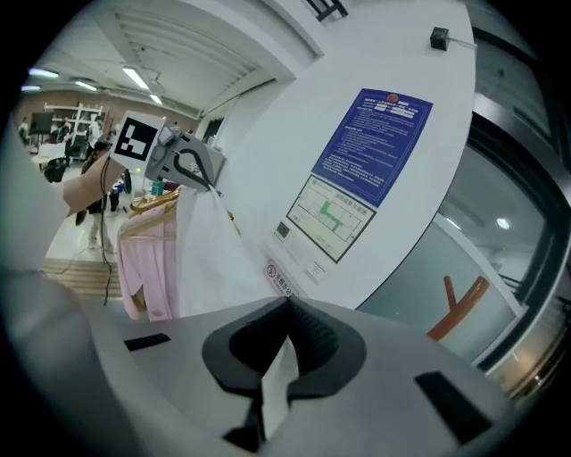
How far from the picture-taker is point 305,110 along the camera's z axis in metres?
0.578

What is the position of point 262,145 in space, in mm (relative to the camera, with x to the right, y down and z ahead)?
(-180, -560, 793)

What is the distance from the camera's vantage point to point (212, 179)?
0.241 meters

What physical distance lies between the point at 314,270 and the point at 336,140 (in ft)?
1.670

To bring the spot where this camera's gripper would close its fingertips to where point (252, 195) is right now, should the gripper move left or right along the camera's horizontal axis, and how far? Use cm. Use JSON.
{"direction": "left", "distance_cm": 22.7}

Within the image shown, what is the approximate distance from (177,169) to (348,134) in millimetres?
550

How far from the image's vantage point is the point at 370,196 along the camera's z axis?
378 millimetres

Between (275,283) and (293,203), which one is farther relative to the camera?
(275,283)

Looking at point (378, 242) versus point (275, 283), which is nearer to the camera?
point (378, 242)

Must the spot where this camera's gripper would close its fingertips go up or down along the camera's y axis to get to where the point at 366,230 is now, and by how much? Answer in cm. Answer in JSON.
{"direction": "up", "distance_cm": 5.4}

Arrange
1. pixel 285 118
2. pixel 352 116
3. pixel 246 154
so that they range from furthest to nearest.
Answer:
1. pixel 246 154
2. pixel 285 118
3. pixel 352 116

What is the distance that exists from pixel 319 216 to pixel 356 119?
16.39 inches

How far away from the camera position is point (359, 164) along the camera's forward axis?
40.0 cm

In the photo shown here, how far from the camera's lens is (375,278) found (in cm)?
36.0

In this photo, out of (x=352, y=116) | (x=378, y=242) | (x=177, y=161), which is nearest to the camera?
(x=177, y=161)

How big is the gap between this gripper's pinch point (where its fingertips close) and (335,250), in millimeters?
374

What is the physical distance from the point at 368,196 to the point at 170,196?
0.646m

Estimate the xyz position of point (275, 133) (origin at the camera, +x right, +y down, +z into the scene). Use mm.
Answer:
(-91, -599, 720)

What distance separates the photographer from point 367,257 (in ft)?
1.243

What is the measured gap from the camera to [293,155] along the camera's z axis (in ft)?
1.989

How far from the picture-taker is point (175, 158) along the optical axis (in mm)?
177

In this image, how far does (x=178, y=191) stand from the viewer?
1.239ft

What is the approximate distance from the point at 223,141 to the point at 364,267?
1.882m

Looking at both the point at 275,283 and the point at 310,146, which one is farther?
the point at 275,283

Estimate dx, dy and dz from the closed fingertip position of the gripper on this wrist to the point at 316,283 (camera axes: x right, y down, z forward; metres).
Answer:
(0.104, 0.141, 0.371)

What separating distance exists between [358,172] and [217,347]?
0.507 m

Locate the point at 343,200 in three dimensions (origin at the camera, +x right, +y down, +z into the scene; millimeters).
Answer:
(180, -105, 437)
